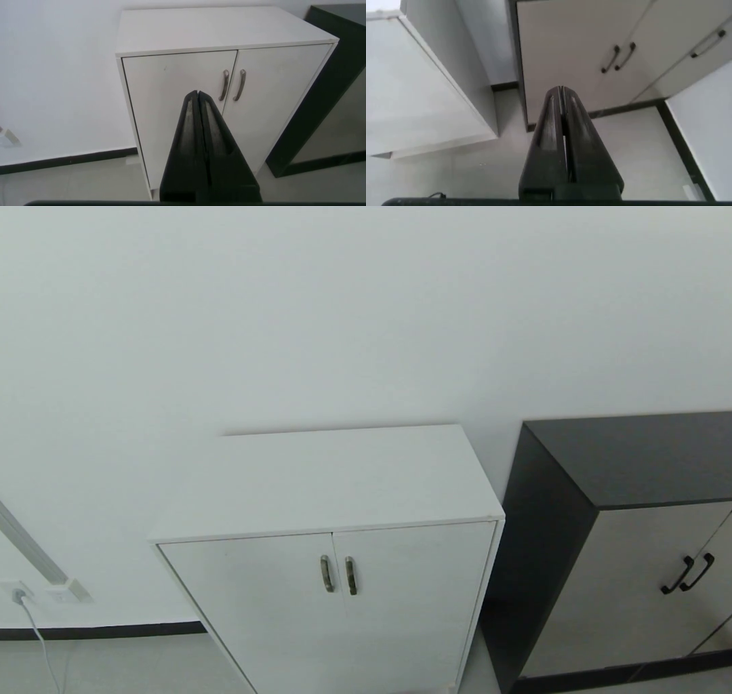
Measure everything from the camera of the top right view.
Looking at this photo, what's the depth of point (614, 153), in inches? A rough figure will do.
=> Point (614, 153) sits about 48 in away.
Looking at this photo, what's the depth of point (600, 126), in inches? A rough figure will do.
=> Point (600, 126) sits about 50 in away.
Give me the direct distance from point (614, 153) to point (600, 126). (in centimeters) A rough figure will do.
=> The distance is about 19 cm.
